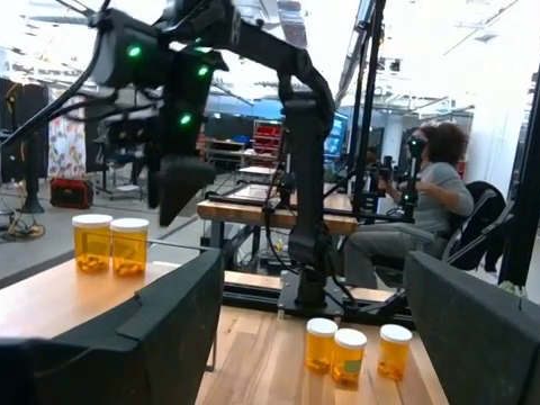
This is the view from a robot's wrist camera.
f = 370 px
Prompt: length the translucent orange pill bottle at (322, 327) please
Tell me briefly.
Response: The physical length of the translucent orange pill bottle at (322, 327) comes to roughly 3.1 inches.

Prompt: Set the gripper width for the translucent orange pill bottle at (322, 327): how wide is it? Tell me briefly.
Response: The translucent orange pill bottle at (322, 327) is roughly 1.6 inches across.

